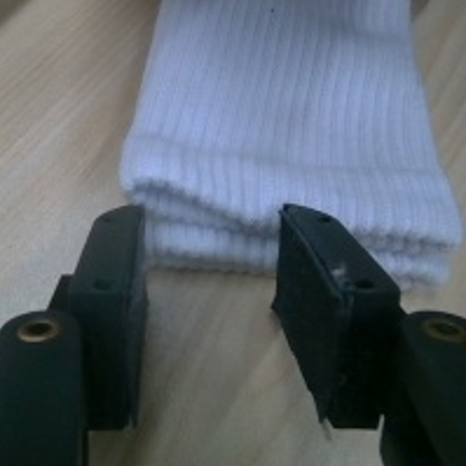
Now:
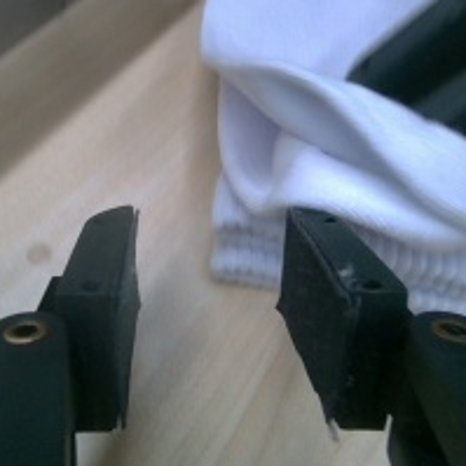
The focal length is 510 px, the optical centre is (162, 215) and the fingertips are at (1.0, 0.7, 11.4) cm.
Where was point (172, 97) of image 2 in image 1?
[65, 47]
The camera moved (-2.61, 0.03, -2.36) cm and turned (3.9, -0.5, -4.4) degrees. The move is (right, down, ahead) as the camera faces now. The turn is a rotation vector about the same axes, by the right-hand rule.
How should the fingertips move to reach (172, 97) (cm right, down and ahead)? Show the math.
Match in image 1: (65, 47)
Lens distortion: small
Corrected for the turn = (65, 47) rotated by (-3.9, 0.5, 4.4) degrees = (83, 78)
Disparity in x = 83 - 172 = -89 px
Pixels from centre = 83 - 162 = -79 px
Depth = (focal length * move right - pixels from centre * move ahead) / disparity = (510 * (-2.61) - (-79) * (-2.36)) / (-89) = (-1331.1 - 186.44) / (-89) = -1517.54 / (-89) = 17.1 cm
Right of the camera = (x - centre x) * depth / focal length = (172 - 162) * 17.1 / 510 = 0.3 cm
Down from the camera = (y - centre y) * depth / focal length = (97 - 215) * 17.1 / 510 = -4.0 cm
From the fingertips = (right, down, depth) - fingertips = (0.3, -4.0, 17.1) - (1.0, 0.7, 11.4) = (-0.7, -4.7, 5.7) cm
Is that point where the fingertips would close? no
